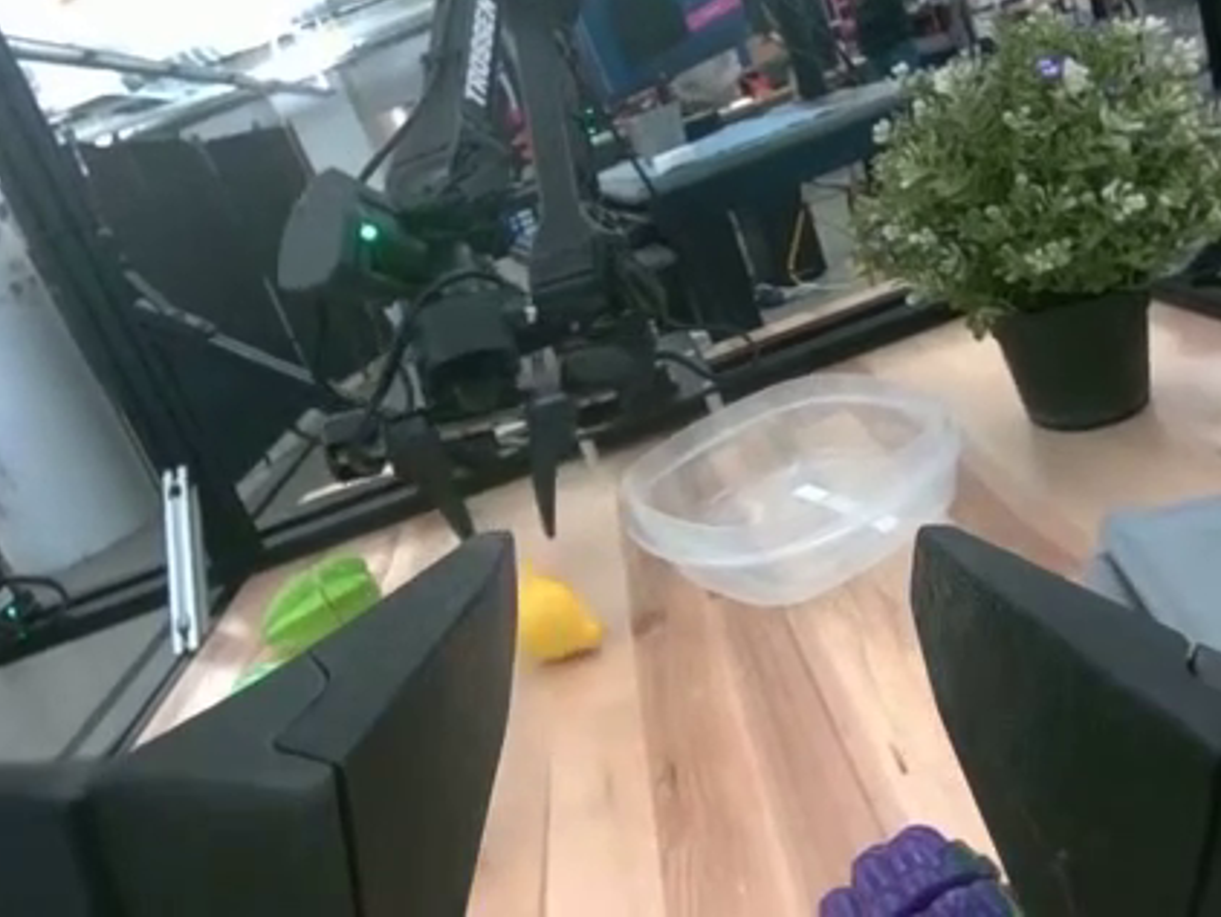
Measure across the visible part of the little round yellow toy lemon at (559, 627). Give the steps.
Real span ~ 3.8 cm
Opposite edges: (559, 582), (559, 658)
Apparent span = 658 - 582 = 76 px
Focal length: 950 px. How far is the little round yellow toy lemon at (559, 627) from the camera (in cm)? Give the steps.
Distance = focal length * real span / apparent span = 950 * 3.8 / 76 = 47.5 cm
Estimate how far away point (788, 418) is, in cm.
59.2
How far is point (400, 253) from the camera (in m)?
0.541
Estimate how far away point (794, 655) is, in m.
0.424
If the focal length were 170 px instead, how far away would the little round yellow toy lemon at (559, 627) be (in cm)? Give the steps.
Distance = focal length * real span / apparent span = 170 * 3.8 / 76 = 8.5 cm
